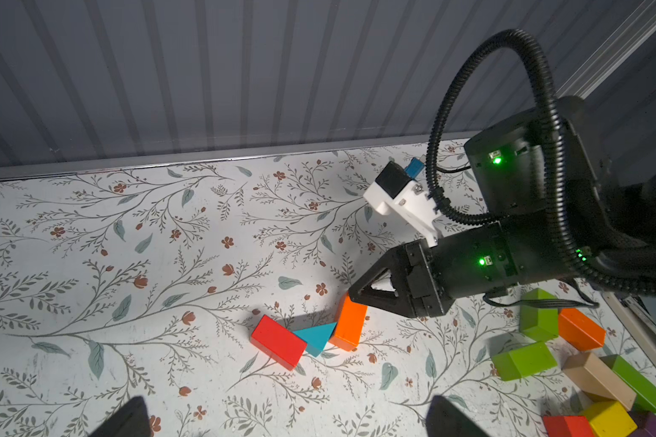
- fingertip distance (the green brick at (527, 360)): 39.8 centimeters
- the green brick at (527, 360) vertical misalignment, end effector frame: Down: 18.4 centimeters
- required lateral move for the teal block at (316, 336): Right
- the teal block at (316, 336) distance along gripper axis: 18.4 centimeters
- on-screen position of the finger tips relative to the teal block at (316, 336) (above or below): Below
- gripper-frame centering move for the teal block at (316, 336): Right: 3.4 centimeters; down: 14.1 centimeters
